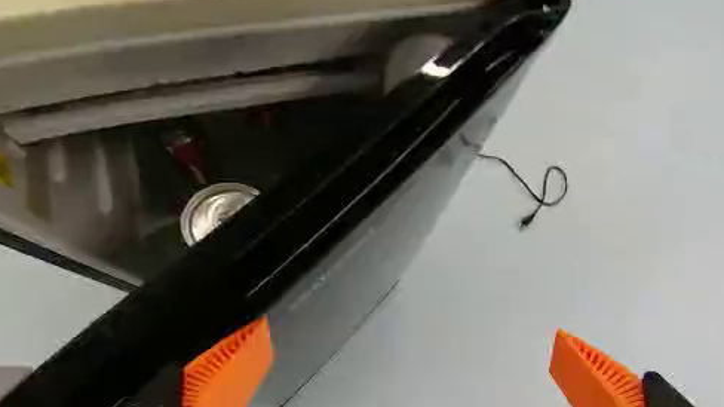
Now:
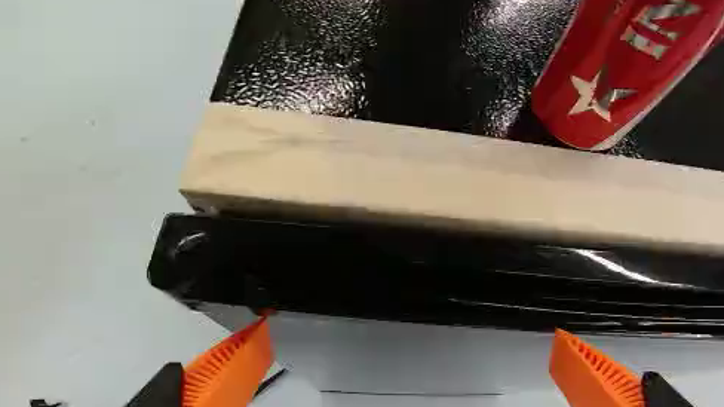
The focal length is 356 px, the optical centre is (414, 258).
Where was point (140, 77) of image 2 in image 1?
out of view
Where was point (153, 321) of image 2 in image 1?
[11, 336]
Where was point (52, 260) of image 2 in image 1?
out of view
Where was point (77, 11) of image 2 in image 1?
out of view
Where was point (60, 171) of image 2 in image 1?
out of view
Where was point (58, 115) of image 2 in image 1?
out of view
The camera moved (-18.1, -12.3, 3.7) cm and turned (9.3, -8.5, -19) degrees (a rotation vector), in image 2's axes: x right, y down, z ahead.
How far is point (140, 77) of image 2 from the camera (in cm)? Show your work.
In image 1: out of view, so can't triangulate
Depth ≈ 107.8 cm
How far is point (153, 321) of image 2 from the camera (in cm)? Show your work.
In image 1: (11, 336)
Lens distortion: too large to triangulate
Depth ≈ 81.0 cm
